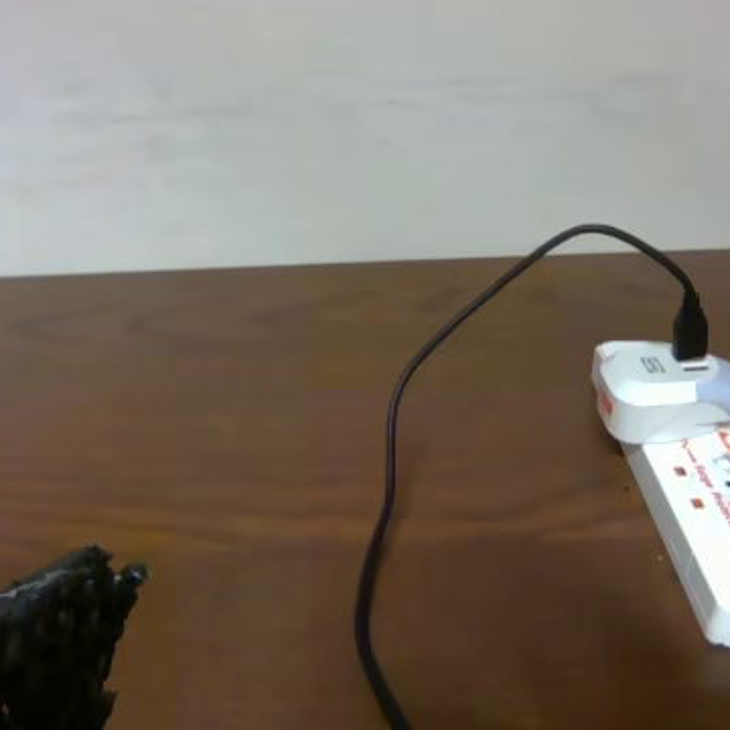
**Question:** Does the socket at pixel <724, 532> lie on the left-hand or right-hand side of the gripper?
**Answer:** It's right for the socket at pixel <724, 532>.

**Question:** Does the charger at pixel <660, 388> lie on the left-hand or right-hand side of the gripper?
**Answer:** It's right for the charger at pixel <660, 388>.

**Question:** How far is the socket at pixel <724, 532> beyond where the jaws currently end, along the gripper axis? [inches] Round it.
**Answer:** 6 in from the fingertips.

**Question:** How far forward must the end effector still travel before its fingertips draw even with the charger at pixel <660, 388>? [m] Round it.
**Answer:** Approx. 0.22 m.

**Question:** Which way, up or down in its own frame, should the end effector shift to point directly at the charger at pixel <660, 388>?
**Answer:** Go down.

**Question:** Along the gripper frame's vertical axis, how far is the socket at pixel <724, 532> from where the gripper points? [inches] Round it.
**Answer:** You'd move 5 in down.

